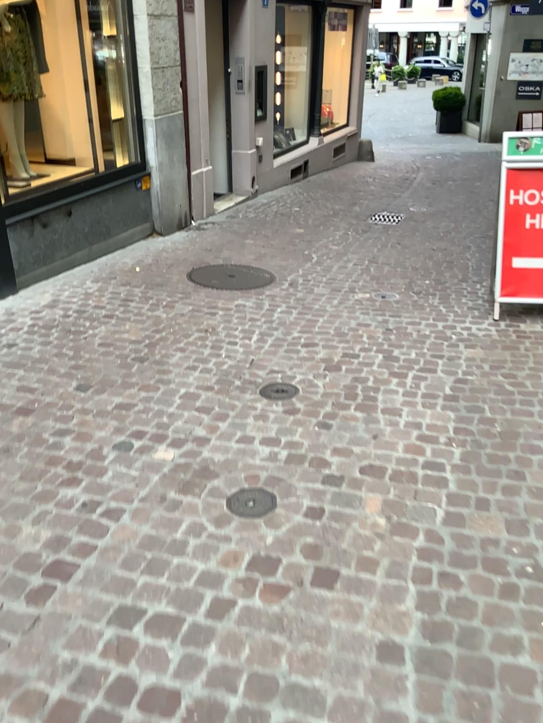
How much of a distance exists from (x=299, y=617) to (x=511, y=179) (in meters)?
3.35

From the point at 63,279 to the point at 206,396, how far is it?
2.16m

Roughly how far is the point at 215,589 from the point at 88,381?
5.43ft

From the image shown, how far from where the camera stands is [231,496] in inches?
100

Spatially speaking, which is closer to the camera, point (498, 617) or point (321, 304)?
point (498, 617)

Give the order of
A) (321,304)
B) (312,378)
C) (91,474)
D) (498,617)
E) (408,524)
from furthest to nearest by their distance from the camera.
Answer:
(321,304), (312,378), (91,474), (408,524), (498,617)

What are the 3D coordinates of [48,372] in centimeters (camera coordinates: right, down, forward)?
(-119, 6, 350)

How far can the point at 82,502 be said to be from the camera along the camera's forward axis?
97.2 inches

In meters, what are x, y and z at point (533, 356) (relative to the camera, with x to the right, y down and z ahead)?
(1.44, -0.03, 3.65)

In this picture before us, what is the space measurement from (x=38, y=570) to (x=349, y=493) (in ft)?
3.72

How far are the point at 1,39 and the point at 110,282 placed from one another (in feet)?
5.80

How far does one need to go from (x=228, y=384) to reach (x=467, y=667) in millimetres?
1920

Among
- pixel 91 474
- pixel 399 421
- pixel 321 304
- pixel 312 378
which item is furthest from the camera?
pixel 321 304

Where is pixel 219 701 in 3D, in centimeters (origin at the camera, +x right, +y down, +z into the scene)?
(-13, 87, 170)

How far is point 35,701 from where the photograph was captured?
5.58ft

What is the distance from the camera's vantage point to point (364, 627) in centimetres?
193

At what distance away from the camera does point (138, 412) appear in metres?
3.13

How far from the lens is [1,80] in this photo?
4399 millimetres

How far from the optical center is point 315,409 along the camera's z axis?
10.4ft

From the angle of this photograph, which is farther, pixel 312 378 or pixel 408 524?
pixel 312 378

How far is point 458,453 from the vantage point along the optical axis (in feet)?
9.07

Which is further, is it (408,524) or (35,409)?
(35,409)

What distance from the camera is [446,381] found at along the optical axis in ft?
11.1
